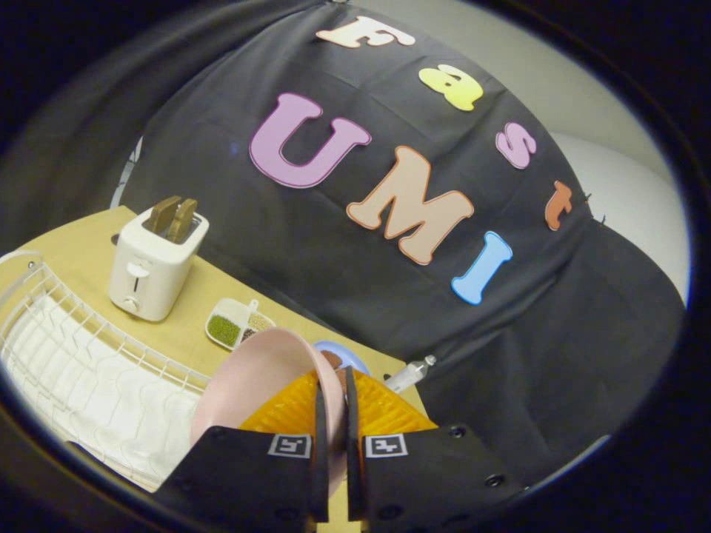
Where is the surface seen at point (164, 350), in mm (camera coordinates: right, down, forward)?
(-335, 167, 303)

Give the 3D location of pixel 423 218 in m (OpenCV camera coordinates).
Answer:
(0.219, -0.180, 0.748)

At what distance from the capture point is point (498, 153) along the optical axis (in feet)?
2.259

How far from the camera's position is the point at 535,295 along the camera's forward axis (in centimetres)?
88.5

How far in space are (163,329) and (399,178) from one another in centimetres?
75.6

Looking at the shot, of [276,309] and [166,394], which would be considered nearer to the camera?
[166,394]

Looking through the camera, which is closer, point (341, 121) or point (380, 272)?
point (341, 121)

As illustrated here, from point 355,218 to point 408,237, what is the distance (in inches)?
7.33

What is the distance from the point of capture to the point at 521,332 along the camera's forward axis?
873 millimetres

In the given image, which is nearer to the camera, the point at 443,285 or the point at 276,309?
the point at 276,309

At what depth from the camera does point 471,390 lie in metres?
0.870

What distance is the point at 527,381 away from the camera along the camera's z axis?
2.357 ft

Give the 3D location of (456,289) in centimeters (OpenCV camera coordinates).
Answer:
(37.6, 9.2, 84.4)

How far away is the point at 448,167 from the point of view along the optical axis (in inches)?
27.43

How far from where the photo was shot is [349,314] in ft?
2.718

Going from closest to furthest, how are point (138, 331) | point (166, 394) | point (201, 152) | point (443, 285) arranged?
point (166, 394), point (138, 331), point (201, 152), point (443, 285)

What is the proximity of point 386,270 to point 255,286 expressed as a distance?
0.444 meters

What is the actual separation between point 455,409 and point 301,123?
140.4 cm

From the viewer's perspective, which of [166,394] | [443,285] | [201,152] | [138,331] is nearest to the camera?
[166,394]

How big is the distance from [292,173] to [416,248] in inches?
18.65

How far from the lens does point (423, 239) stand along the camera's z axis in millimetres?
774

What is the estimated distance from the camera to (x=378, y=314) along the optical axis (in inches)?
33.09

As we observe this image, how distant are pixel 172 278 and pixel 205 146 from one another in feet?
1.729
